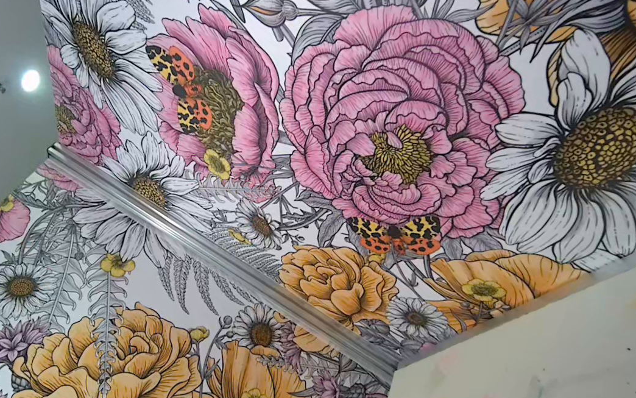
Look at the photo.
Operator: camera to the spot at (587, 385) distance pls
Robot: I'd estimate 50.7cm.
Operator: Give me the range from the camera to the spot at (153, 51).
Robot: It's about 65.6cm away.
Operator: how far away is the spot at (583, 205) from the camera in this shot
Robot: Looks like 57.1cm.
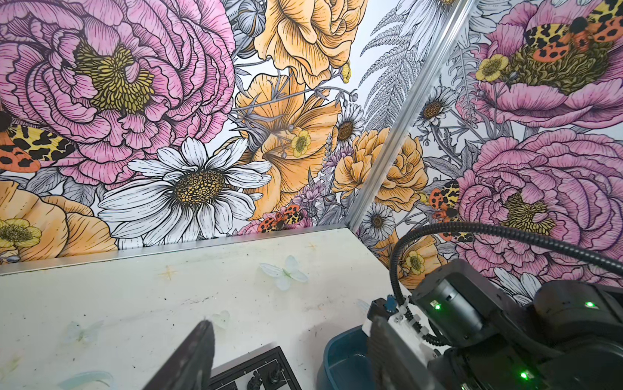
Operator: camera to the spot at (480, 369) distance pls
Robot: I'd estimate 27.3cm.
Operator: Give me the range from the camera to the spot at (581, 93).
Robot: It's about 54.5cm away.
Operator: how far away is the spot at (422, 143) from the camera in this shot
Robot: Looks like 77.7cm.
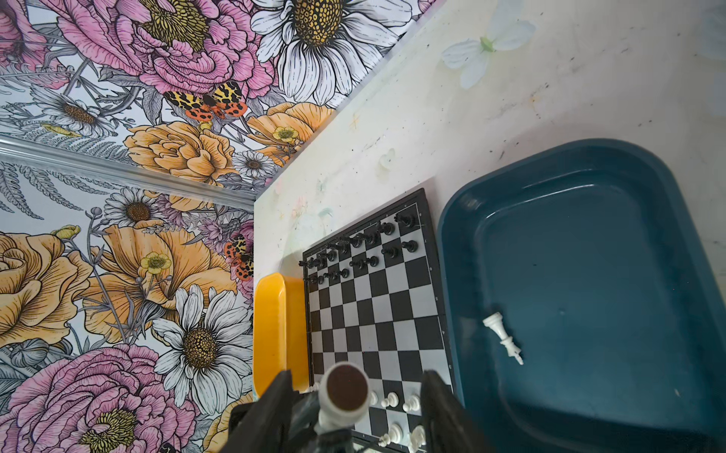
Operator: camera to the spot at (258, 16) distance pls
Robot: I'd estimate 41.1cm.
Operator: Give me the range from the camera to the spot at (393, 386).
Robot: It's about 34.8cm away.
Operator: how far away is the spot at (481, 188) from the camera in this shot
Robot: Looks like 25.6cm.
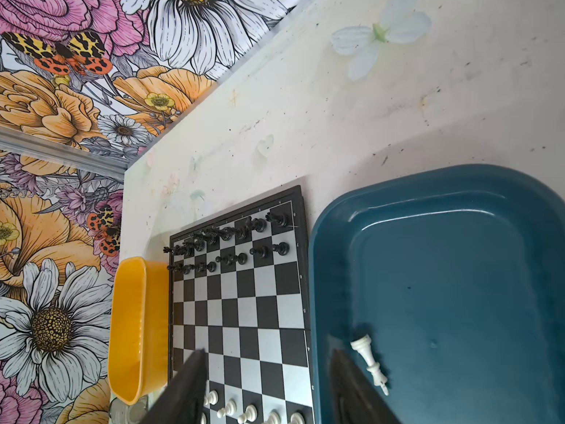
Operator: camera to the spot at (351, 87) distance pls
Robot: I'd estimate 31.2cm.
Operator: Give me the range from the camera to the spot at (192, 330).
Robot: It's about 39.4cm away.
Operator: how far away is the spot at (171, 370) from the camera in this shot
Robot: Looks like 41.4cm.
